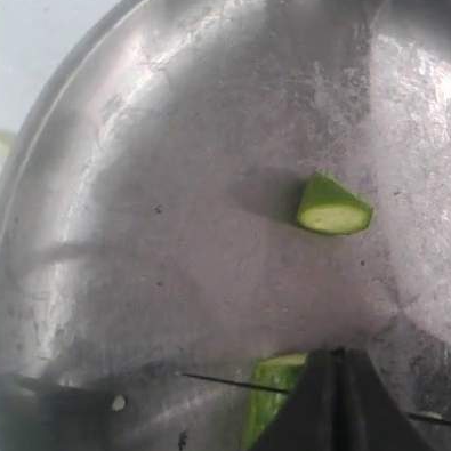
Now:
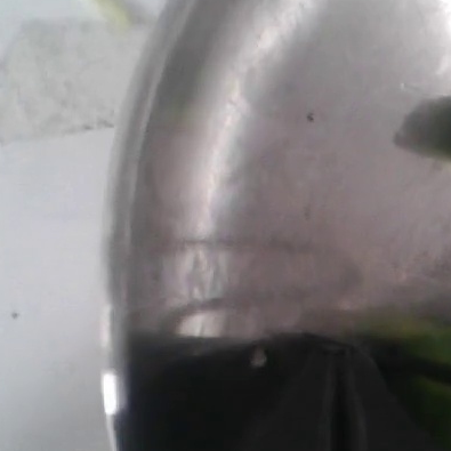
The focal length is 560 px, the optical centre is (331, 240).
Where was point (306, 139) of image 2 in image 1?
[171, 225]
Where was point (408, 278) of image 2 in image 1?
[263, 322]
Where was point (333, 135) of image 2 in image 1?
[193, 219]
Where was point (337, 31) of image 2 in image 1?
[192, 142]
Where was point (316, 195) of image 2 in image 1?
[181, 266]
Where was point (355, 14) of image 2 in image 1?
[206, 128]
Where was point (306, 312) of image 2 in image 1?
[177, 356]
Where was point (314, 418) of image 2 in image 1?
on the gripper
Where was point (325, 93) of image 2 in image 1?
[185, 188]
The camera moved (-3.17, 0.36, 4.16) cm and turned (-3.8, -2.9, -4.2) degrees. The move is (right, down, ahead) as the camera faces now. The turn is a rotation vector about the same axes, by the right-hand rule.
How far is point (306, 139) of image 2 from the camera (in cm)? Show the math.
Match in image 1: (171, 225)
Lens distortion: small
Without the rotation = (171, 225) rotated by (3.8, 2.9, 4.2) degrees = (203, 178)
Shift in x = 203 - 306 = -103 px
Pixels from centre = 203 - 331 = -128 px
Depth = (focal length * move right - pixels from centre * move ahead) / shift = (560 * (-3.17) - (-128) * 4.16) / (-103) = (-1775.2 - (-532.48)) / (-103) = -1242.72 / (-103) = 12.1 cm
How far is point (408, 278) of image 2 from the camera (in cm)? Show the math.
Match in image 1: (263, 322)
Lens distortion: small
Without the rotation = (263, 322) rotated by (3.8, 2.9, 4.2) degrees = (288, 280)
Shift in x = 288 - 408 = -120 px
Pixels from centre = 288 - 331 = -43 px
Depth = (focal length * move right - pixels from centre * move ahead) / shift = (560 * (-3.17) - (-43) * 4.16) / (-120) = (-1775.2 - (-178.88)) / (-120) = -1596.32 / (-120) = 13.3 cm
